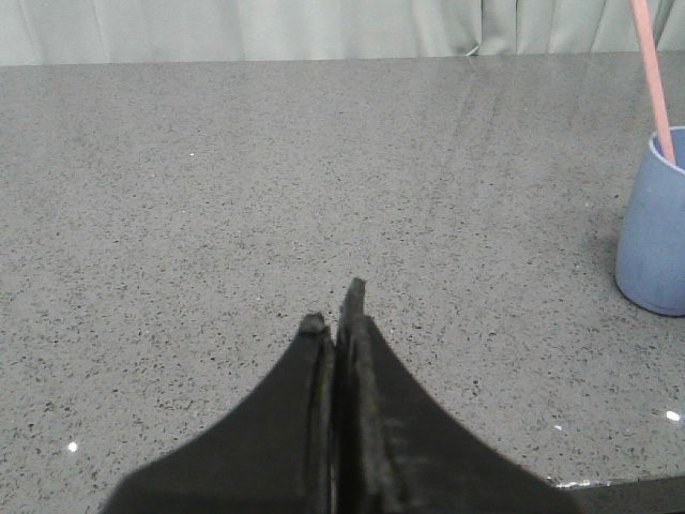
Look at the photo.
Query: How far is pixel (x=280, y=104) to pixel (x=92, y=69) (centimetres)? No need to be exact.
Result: 28 centimetres.
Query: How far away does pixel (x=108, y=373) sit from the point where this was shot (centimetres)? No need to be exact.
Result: 31 centimetres.
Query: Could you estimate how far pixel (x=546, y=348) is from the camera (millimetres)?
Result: 325 millimetres.
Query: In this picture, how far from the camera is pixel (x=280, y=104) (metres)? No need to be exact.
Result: 0.63 metres.
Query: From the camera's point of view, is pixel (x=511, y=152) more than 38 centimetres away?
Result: Yes.
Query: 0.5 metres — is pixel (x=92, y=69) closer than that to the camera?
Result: No.
